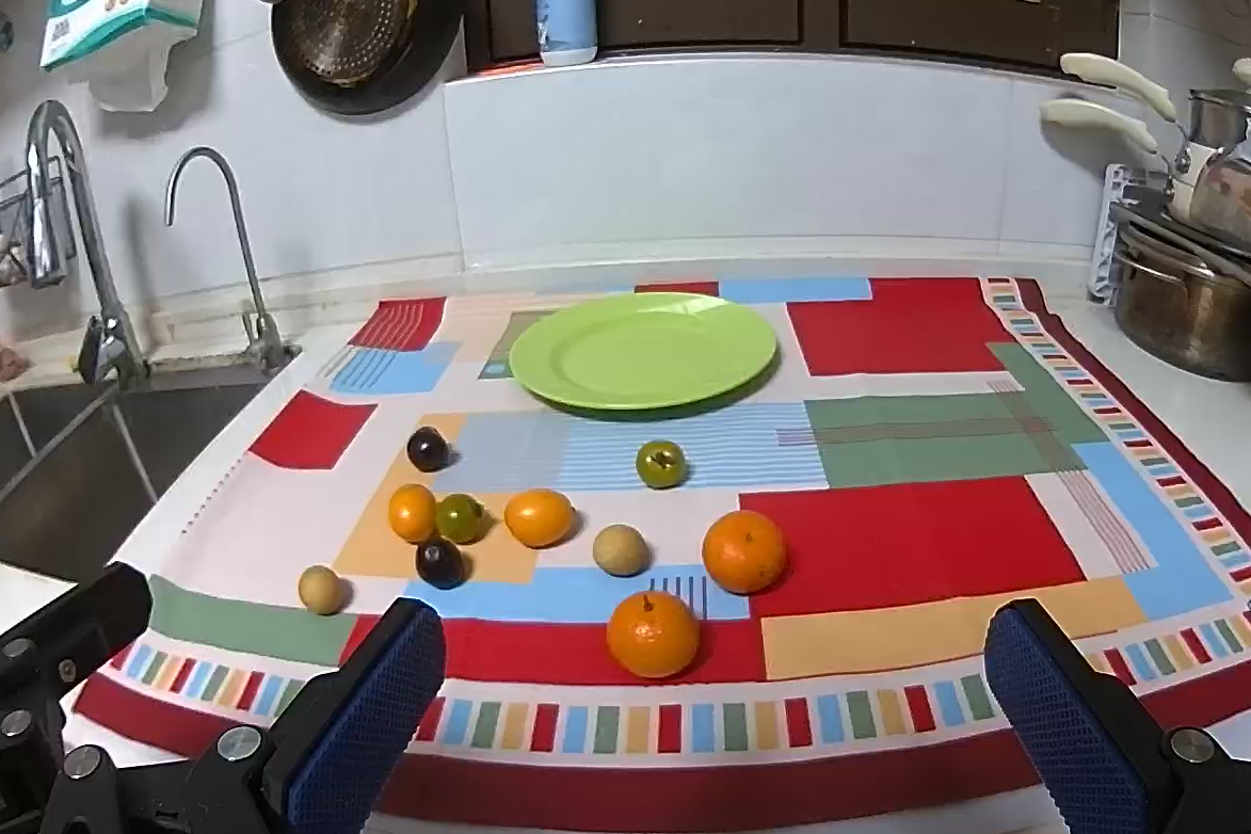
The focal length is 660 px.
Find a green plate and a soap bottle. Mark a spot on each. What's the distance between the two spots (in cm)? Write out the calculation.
Green plate: at (655, 350), depth ≈ 55.4 cm
Soap bottle: at (566, 22), depth ≈ 54.7 cm
Offset across the image ≈ 33.7 cm
Depth offset = 55.4 − 54.7 = 0.7 cm
Total distance = √(offset across the image² + depth offset²) = √(33.7² + 0.7²) = 33.7 cm
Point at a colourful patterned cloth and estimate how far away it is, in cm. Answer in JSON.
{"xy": [946, 461], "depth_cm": 41.2}
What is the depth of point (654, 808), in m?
0.215
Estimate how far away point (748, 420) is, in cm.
46.2
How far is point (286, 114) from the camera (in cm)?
55.4
